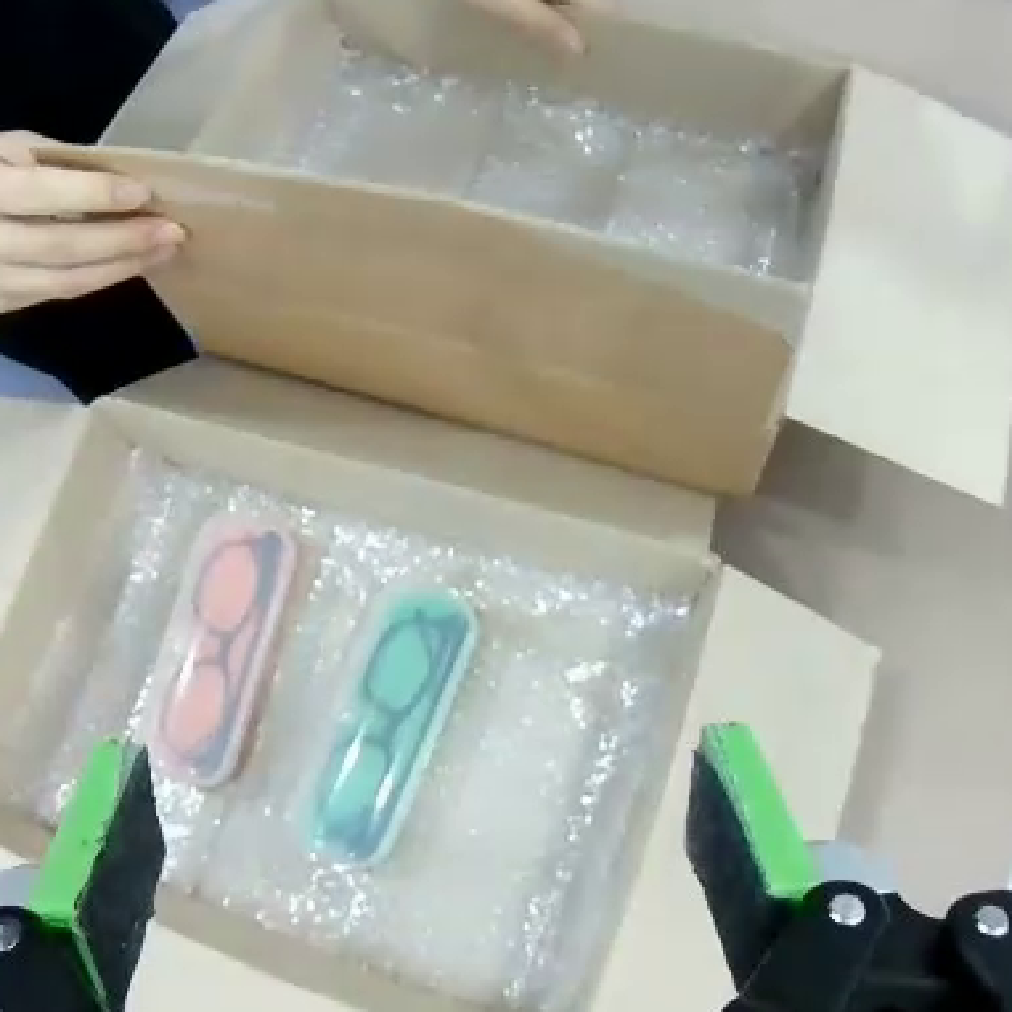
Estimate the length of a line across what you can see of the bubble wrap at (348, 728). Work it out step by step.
Real size: about 23.3 cm
Edge pixels: (291, 930), (404, 532)
Apparent size = sqrt((404 - 291)^2 + (930 - 532)^2) = 414 px
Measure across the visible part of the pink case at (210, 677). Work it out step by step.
Real size: about 15.7 cm
Edge pixels: (184, 780), (251, 521)
Apparent size = sqrt((251 - 184)^2 + (780 - 521)^2) = 268 px
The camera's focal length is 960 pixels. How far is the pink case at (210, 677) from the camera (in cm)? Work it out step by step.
Distance = focal length * real size / apparent size = 960 * 15.7 / 268 = 56.2 cm
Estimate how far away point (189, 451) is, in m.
0.553
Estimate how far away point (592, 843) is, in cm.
46.5
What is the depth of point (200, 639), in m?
0.560
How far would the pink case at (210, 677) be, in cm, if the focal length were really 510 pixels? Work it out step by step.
Distance = focal length * real size / apparent size = 510 * 15.7 / 268 = 29.9 cm
